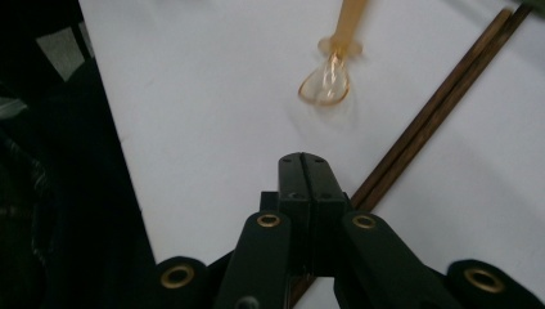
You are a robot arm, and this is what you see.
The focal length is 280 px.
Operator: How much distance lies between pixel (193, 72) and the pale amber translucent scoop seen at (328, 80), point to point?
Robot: Approximately 3.6 inches.
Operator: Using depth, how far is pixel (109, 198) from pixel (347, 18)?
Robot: Approximately 8.6 inches.
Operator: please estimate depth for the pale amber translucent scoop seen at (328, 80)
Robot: Approximately 6.6 inches.
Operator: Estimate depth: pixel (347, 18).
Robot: Approximately 7.0 inches.
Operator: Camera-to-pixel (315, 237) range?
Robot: Approximately 3.0 inches.
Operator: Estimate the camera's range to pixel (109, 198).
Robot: Approximately 8.7 inches.
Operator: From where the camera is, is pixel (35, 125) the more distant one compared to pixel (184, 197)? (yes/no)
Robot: Yes.
